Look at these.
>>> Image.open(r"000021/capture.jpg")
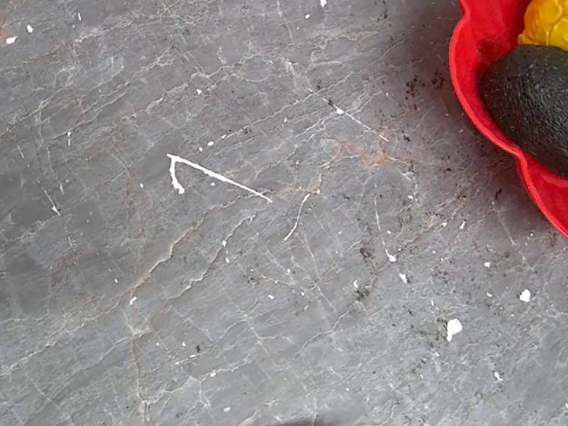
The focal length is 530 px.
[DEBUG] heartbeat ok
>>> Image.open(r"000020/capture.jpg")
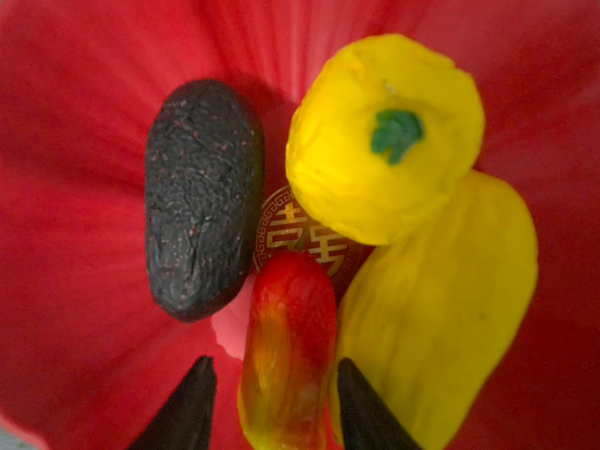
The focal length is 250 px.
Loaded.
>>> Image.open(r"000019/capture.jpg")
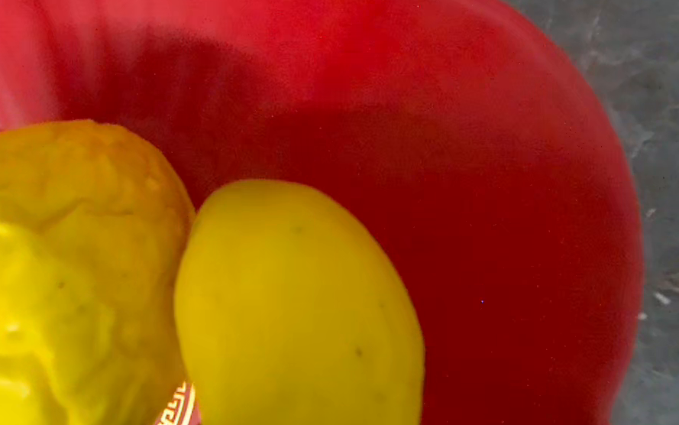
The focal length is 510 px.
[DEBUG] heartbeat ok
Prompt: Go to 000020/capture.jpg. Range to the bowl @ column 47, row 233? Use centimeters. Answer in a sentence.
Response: The distance between the lens and the bowl @ column 47, row 233 is 8.7 centimetres.

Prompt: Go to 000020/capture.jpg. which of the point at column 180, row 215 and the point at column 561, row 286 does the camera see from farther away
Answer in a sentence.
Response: Of the point at column 180, row 215 and the point at column 561, row 286, the one farther from the camera is the point at column 561, row 286.

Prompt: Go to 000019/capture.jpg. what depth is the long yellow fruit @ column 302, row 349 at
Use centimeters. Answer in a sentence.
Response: The distance between the lens and the long yellow fruit @ column 302, row 349 is 7.2 centimetres.

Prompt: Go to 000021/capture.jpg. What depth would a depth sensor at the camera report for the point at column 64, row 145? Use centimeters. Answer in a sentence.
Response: The point at column 64, row 145 is at a depth of 30.6 centimetres.

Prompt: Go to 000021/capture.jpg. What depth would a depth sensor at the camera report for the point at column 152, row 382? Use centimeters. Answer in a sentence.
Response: The point at column 152, row 382 is at a depth of 28.7 centimetres.

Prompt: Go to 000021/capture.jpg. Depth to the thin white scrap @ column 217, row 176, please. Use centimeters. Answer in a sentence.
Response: The thin white scrap @ column 217, row 176 has a depth from the camera of 32.7 centimetres.

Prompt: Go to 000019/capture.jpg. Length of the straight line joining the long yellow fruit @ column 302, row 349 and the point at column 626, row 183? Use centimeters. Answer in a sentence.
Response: A string stretched from the long yellow fruit @ column 302, row 349 to the point at column 626, row 183 would measure 6.4 centimetres.

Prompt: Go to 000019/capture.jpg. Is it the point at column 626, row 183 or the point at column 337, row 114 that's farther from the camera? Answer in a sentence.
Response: Of the point at column 626, row 183 and the point at column 337, row 114, the one farther from the camera is the point at column 337, row 114.

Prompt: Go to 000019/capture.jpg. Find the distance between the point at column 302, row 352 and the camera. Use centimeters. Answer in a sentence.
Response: The point at column 302, row 352 sits 7.2 centimetres from the camera.

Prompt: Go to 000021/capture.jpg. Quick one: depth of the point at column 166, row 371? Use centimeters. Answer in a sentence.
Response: Relative to the camera, the point at column 166, row 371 sits at a depth of 29.1 centimetres.

